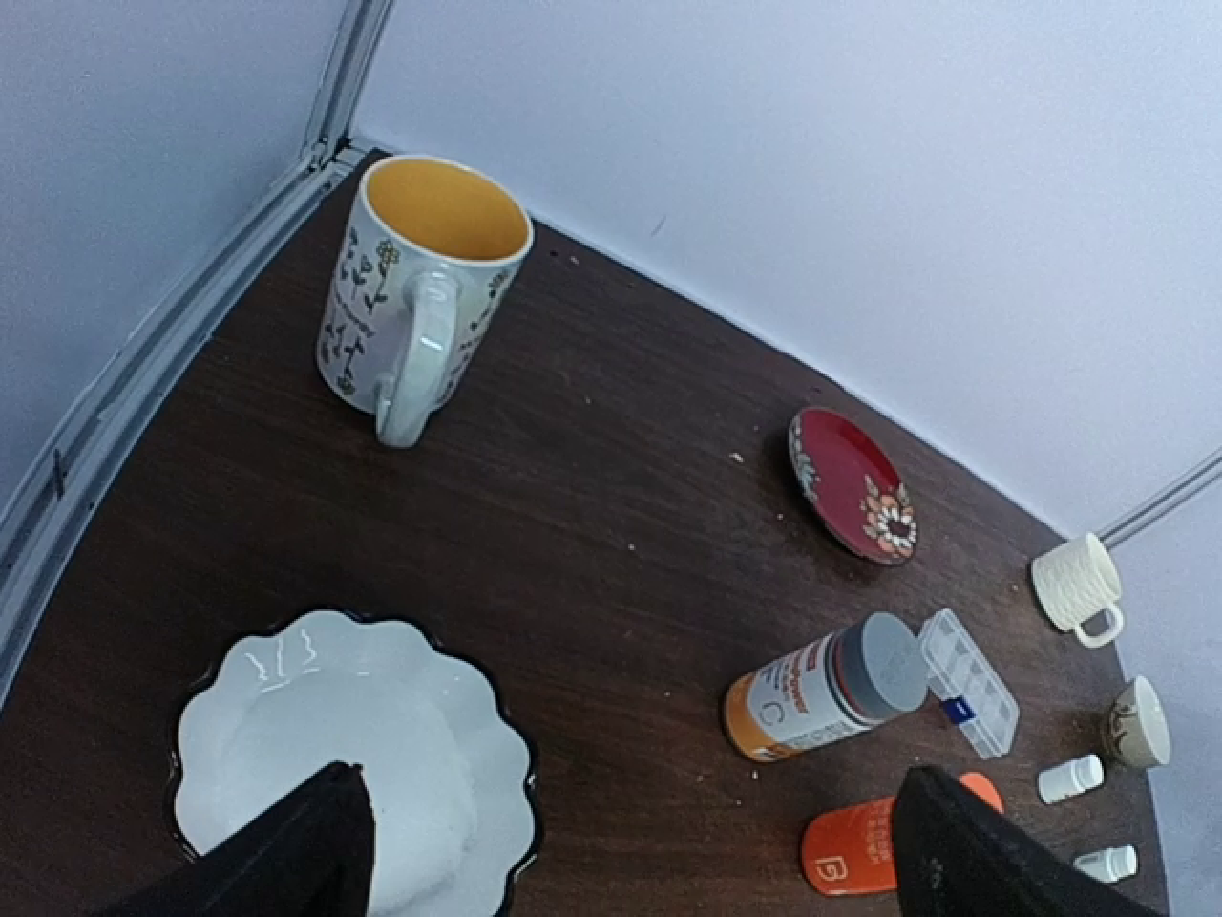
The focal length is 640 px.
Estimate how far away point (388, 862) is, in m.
0.210
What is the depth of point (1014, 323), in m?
0.601
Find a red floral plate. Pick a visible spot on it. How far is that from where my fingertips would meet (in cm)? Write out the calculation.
Where the fingertips would meet: at (635, 811), depth ≈ 9.3 cm
Red floral plate: at (850, 482), depth ≈ 53.9 cm
Forward = object depth - fingertip depth = 53.9 - 9.3 = 44.6 cm
Right of the fingertips ≈ 19.3 cm
Down from the fingertips ≈ -4.9 cm
Straight-line distance = sqrt(forward^2 + right^2 + down^2) = sqrt(44.6^2 + 19.3^2 + (-4.9)^2) = 48.8 cm
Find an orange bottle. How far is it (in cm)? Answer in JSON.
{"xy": [846, 841], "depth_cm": 29.3}
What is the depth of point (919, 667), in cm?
28.8
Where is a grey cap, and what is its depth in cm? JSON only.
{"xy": [884, 669], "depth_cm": 27.3}
